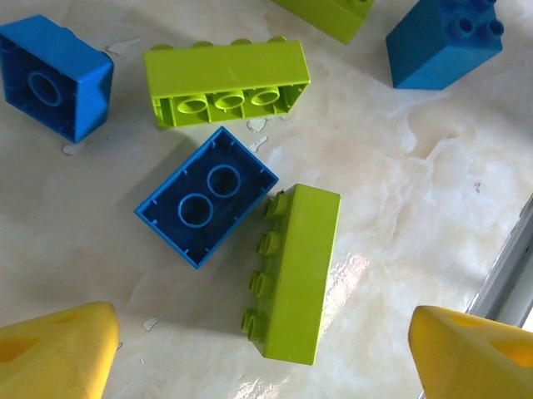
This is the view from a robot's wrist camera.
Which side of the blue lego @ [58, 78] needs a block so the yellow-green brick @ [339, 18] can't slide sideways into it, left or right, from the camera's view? right
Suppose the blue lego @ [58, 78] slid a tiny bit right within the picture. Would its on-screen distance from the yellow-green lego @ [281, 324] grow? no
